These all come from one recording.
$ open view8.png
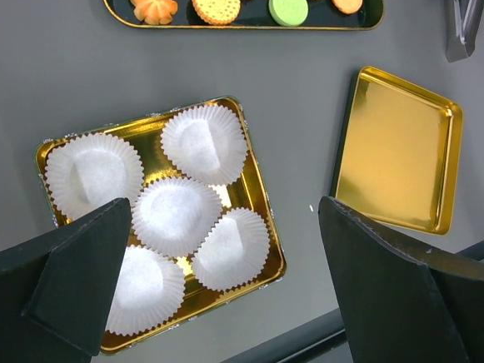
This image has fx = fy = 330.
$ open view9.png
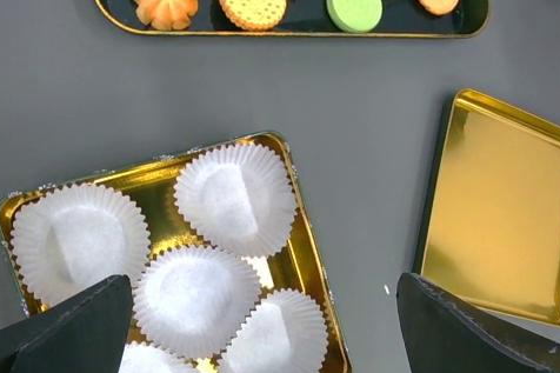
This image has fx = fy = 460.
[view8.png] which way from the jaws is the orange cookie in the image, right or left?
Left
